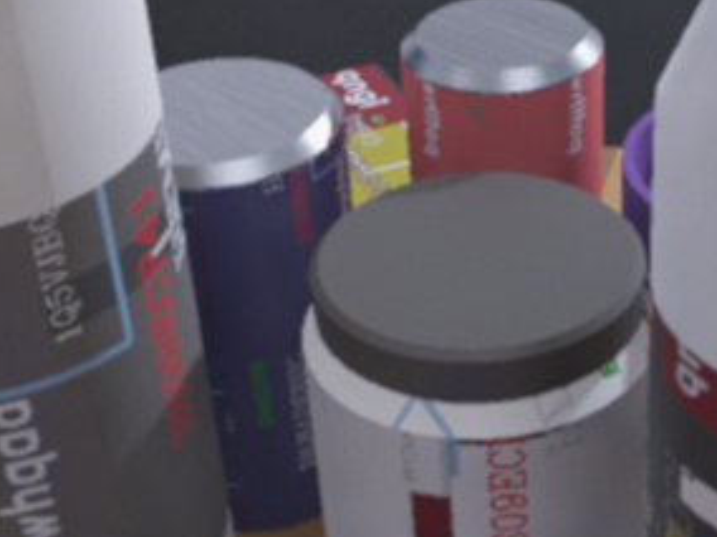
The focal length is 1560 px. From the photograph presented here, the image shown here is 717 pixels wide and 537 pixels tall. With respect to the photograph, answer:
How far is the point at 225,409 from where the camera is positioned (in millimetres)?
421

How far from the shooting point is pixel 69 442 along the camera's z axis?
334 mm

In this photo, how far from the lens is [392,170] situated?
54.9cm

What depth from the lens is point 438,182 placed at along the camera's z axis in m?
0.38

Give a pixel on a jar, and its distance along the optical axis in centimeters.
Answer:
(483,434), 33.3 centimeters

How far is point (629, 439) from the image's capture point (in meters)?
0.35

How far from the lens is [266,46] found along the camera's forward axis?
220.5cm
